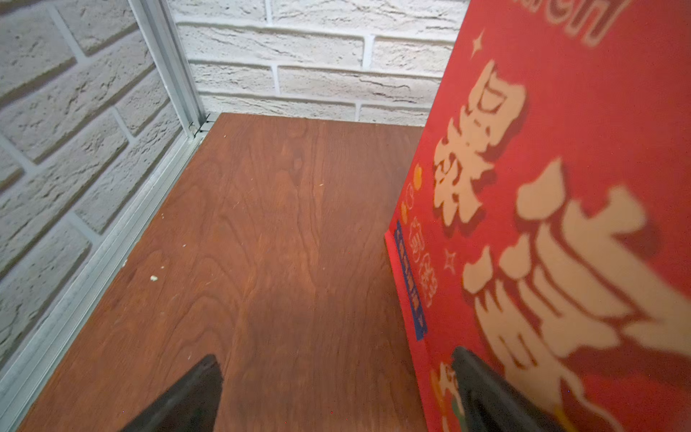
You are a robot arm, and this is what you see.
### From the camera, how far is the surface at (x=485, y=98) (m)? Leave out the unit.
0.112

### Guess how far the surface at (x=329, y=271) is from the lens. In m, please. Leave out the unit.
0.245

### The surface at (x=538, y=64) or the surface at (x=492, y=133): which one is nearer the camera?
surface at (x=538, y=64)

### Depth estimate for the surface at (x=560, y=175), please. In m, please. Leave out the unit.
0.077

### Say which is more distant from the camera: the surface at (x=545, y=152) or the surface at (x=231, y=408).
surface at (x=231, y=408)

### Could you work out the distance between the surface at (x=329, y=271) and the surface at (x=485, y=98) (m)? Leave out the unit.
0.185

